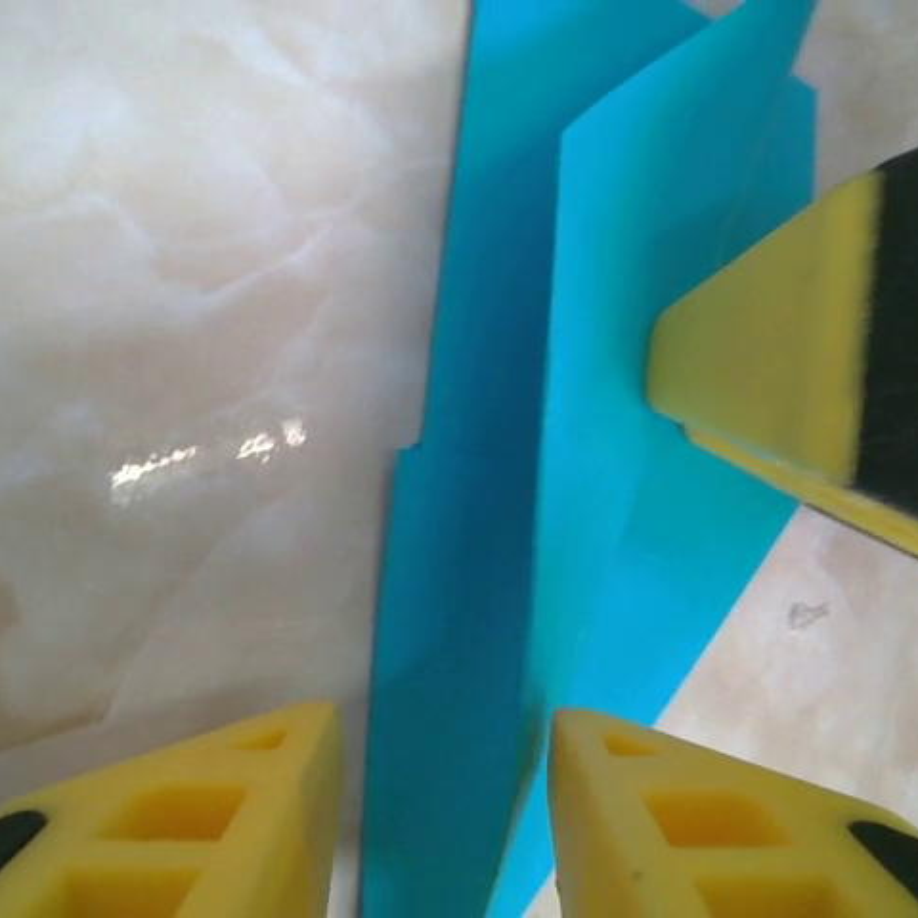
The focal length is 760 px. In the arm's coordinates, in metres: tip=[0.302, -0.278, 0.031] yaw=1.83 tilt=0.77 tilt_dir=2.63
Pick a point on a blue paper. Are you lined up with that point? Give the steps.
Blue paper: at (580, 243)
Spot straight below the gripper: (390, 714)
Error right in the image ≈ 0.026 m
Error up in the image ≈ 0.070 m
Image right, in the arm's axes = (cos(yaw), sin(yaw)) = (cos(1.83), sin(1.83)) = (-0.256, 0.967)
Image up, in the arm's axes = (-sin(yaw), cos(yaw)) = (-0.967, -0.256)
Move = error right × image right + error up × image up = 0.026 × (-0.256, 0.967) + 0.070 × (-0.967, -0.256) = (-0.074, 0.007) m
New position = tip + move = (0.302, -0.278) + (-0.074, 0.007) = (0.228, -0.271) m
Length of the move = √((-0.074)² + 0.007²) = 0.074 m
Lined up (within 0.02 m)? 0.074 ≥ 0.02, so no
